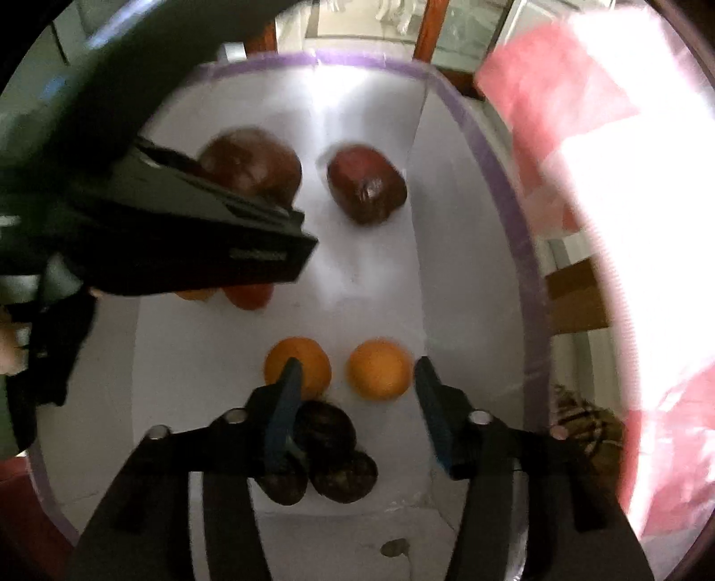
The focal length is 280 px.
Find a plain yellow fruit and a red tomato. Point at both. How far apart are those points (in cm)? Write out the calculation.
Plain yellow fruit: at (380, 366), depth ~ 15.6 cm
Red tomato: at (249, 297), depth ~ 16.4 cm
Offset across the image ~ 9.1 cm
Depth offset = 16.4 - 15.6 = 0.8 cm
Total distance = sqrt(offset across the image**2 + depth offset**2) = sqrt(9.1**2 + 0.8**2) = 9.1 cm
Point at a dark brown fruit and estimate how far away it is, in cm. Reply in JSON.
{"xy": [368, 188], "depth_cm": 17.5}
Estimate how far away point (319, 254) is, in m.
0.20
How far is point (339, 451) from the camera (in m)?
0.14
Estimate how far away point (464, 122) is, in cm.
11.9
